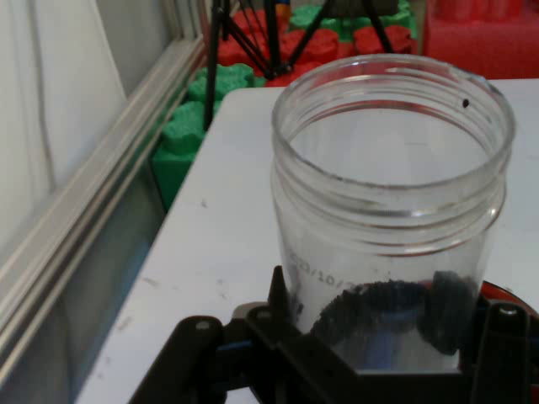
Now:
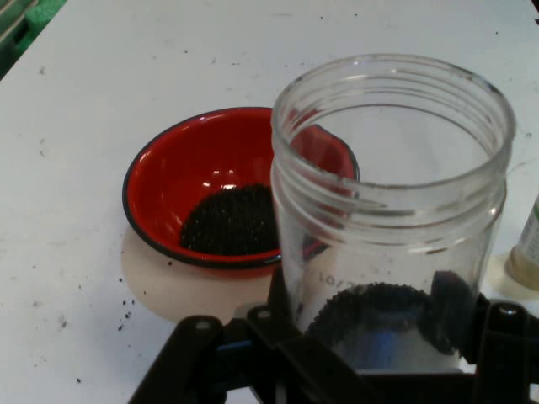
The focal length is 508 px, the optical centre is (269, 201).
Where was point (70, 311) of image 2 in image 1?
out of view
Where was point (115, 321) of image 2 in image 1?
out of view
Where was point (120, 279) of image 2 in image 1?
out of view
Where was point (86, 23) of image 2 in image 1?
[233, 152]
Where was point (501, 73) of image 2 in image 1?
out of view
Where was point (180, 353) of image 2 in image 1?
on the gripper
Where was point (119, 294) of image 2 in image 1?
out of view
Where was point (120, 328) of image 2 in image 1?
out of view
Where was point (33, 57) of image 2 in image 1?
[192, 188]
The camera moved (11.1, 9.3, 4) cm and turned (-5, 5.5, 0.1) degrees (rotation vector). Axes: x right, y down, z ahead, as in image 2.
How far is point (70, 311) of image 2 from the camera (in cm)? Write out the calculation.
Same point in image 1: out of view, so can't triangulate
Depth by eye ≈ 34.2 cm
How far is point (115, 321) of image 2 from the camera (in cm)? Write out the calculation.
Same point in image 1: out of view, so can't triangulate
Depth by eye ≈ 33.5 cm
